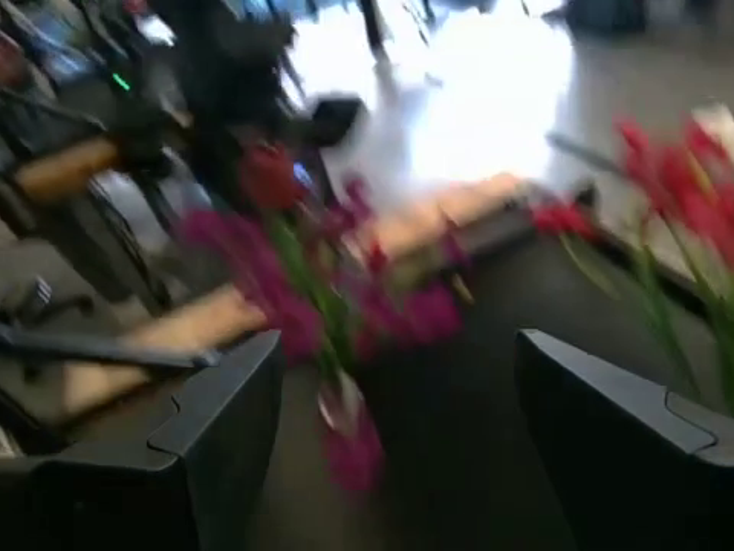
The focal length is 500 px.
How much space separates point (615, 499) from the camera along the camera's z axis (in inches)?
2.89

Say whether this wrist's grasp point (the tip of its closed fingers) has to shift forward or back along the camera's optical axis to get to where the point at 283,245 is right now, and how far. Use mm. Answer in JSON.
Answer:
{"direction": "forward", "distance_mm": 213}

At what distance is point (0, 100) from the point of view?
52.99 inches

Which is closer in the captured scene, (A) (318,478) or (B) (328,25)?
(A) (318,478)

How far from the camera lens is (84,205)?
140.8cm

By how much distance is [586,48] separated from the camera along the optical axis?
306.5 cm

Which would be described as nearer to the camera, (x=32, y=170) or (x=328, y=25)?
(x=32, y=170)

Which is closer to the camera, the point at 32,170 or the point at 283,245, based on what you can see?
the point at 283,245

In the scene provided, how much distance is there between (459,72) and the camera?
10.730 feet

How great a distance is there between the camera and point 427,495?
0.466 m

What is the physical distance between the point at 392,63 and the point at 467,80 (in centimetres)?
71.6

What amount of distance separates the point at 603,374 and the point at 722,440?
0.84 inches

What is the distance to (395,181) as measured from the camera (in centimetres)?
247.3

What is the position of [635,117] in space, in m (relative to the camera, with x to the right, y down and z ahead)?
(1.289, -0.760, 2.378)

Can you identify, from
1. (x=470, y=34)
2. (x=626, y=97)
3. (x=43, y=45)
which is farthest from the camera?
(x=470, y=34)

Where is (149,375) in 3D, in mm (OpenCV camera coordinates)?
(-283, 130, 645)

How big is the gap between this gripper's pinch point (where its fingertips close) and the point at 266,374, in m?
0.034

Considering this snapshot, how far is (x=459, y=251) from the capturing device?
2.261 ft

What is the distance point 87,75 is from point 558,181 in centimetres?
201.3

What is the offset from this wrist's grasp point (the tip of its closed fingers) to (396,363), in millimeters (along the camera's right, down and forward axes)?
(25, 86, 484)

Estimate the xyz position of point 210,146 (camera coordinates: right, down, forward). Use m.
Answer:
(-0.107, -0.088, 0.338)

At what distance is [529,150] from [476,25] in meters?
1.987

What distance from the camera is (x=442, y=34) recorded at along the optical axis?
12.734ft

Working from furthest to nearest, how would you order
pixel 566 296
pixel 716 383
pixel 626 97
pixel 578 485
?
pixel 626 97 > pixel 566 296 > pixel 716 383 > pixel 578 485

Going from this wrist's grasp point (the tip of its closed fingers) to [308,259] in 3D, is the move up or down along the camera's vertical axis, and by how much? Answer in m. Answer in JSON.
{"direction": "up", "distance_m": 0.028}

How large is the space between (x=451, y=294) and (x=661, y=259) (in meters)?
0.254

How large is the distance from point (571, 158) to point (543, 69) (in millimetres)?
1030
